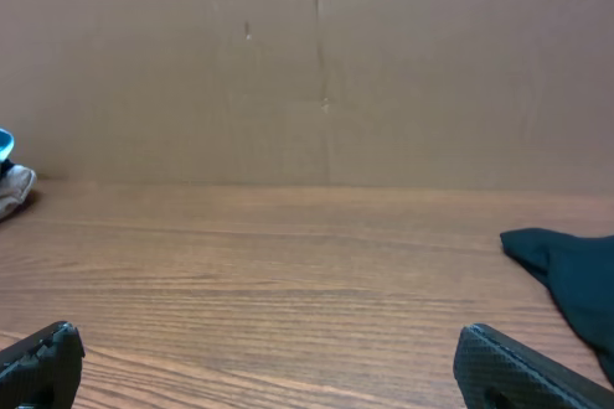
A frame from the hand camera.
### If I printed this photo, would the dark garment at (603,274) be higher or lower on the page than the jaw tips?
higher

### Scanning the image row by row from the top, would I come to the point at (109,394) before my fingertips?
no

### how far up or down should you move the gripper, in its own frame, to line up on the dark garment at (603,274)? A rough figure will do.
135 mm down

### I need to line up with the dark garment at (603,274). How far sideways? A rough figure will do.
292 mm to the right

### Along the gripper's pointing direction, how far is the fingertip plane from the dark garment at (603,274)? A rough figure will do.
~219 mm

